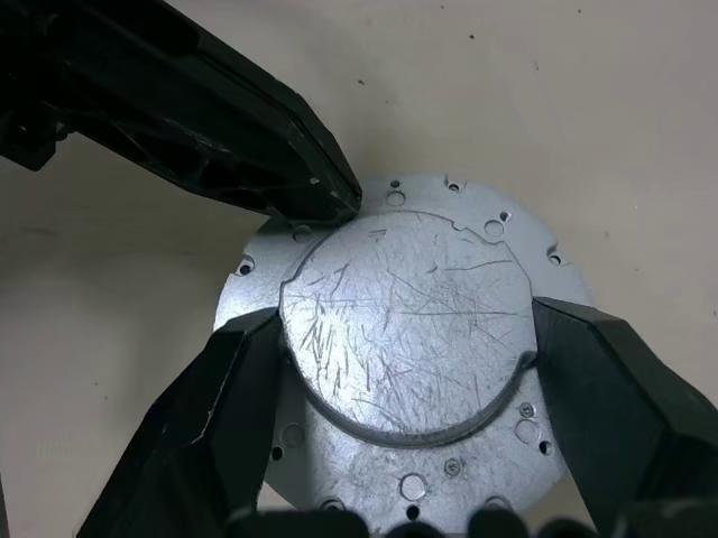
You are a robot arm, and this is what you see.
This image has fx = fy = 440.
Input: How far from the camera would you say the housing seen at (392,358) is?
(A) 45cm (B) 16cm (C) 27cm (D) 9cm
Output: (D) 9cm
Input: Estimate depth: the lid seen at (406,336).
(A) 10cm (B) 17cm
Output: (A) 10cm
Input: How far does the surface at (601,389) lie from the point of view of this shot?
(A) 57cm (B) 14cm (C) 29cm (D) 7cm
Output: (D) 7cm
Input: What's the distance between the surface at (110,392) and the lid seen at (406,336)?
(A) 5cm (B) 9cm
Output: (B) 9cm
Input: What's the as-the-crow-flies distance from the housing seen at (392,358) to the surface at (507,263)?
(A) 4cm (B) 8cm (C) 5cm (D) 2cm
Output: (A) 4cm
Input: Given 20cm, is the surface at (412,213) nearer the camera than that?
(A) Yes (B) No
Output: (A) Yes
